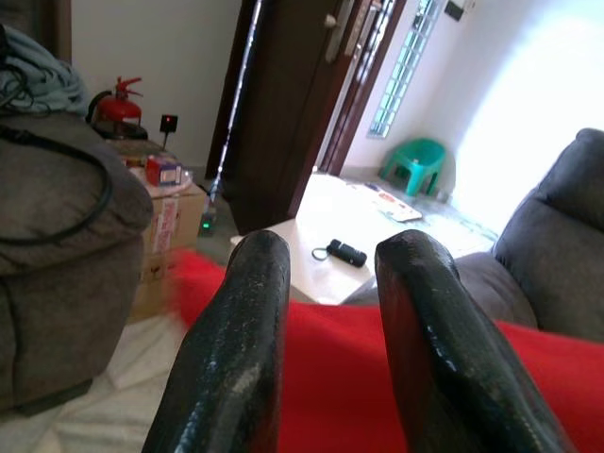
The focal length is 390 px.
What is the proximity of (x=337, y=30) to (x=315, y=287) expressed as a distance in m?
0.75

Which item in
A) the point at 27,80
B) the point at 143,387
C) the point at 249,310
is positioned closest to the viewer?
the point at 249,310

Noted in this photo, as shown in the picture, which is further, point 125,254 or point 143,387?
point 143,387

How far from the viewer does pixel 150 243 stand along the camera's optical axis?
1.06m

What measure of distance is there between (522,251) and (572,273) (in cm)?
11.5

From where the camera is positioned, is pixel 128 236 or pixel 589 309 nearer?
pixel 128 236

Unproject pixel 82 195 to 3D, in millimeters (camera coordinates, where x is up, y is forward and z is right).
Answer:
(51, 663, -387)

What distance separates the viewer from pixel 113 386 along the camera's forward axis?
0.99 metres

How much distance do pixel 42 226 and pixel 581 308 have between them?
43.52 inches

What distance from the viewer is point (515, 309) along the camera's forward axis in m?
0.87

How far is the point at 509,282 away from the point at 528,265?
0.07 m

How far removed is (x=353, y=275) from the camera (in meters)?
1.12

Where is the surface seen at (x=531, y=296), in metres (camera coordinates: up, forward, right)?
(-0.175, 0.922, 0.557)

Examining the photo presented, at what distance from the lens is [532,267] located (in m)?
0.93

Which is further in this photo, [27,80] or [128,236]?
[27,80]

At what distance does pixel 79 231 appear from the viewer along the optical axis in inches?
25.14

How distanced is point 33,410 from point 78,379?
11.9cm

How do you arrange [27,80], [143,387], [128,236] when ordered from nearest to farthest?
[128,236] → [27,80] → [143,387]

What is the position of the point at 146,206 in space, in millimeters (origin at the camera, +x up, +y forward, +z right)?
(38, 755, -312)

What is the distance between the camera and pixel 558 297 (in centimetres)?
88.9

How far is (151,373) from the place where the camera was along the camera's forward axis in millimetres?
1055

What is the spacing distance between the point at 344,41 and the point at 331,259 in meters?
0.64

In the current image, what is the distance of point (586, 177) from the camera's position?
2.961ft
